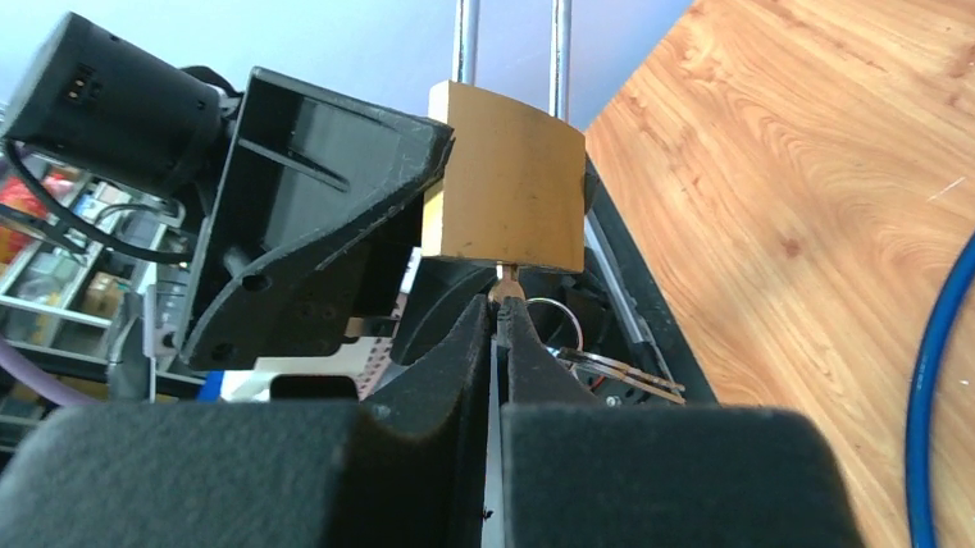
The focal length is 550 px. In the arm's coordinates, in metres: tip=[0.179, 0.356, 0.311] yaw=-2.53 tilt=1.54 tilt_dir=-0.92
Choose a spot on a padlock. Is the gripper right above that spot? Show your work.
Padlock: at (502, 214)
Spot straight below the gripper: (922, 484)
Error right in the picture ≈ 0.016 m, after correcting for the viewing angle (in raw pixels, the point is left of the landing spot)
Error up in the picture ≈ 0.017 m
Picture right, in the arm's axes = (cos(yaw), sin(yaw)) = (cos(-2.53), sin(-2.53)) = (-0.819, -0.574)
Picture up, in the arm's axes = (-sin(yaw), cos(yaw)) = (0.574, -0.819)
Move = error right × picture right + error up × picture up = 0.016 × (-0.819, -0.574) + 0.017 × (0.574, -0.819) = (-0.003, -0.023) m
Target = tip + move = (0.179, 0.356) + (-0.003, -0.023) = (0.176, 0.333) m
Distance to move = √((-0.003)² + (-0.023)²) = 0.023 m
Lined up (within 0.02 m)? 0.023 ≥ 0.02, so no
